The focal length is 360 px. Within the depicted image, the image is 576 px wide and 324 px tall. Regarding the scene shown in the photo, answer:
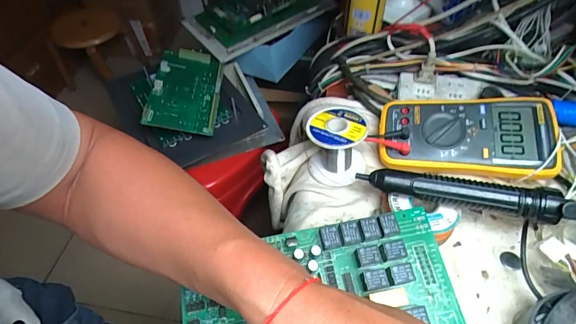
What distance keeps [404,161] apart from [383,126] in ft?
0.174

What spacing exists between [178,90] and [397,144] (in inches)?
16.59

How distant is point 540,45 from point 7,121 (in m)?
0.647

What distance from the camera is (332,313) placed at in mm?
205

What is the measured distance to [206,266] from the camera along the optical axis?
23.8 cm

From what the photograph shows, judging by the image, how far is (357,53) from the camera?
55.8 cm

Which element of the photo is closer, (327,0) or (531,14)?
(531,14)

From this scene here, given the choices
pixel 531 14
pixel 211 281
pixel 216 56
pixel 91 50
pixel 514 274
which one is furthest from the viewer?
pixel 91 50

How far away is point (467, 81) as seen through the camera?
50.1cm

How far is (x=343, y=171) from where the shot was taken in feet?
1.401

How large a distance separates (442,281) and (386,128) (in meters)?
0.184

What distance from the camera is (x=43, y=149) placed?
24.2 centimetres

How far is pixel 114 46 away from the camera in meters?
1.514

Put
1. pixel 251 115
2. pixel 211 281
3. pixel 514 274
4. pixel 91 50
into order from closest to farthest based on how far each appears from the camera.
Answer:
pixel 211 281 → pixel 514 274 → pixel 251 115 → pixel 91 50

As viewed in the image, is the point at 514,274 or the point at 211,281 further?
the point at 514,274

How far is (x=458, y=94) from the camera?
0.505 meters

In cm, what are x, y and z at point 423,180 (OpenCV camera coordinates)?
(12.8, 1.7, 34.5)

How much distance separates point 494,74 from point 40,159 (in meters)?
0.519

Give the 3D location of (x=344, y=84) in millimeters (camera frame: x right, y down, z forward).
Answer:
(84, -116, 540)

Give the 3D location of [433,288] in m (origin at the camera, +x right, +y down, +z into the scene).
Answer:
(0.124, 0.107, 0.313)

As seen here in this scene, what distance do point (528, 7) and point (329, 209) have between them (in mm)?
396

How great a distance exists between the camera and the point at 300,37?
821mm

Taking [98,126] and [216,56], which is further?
[216,56]
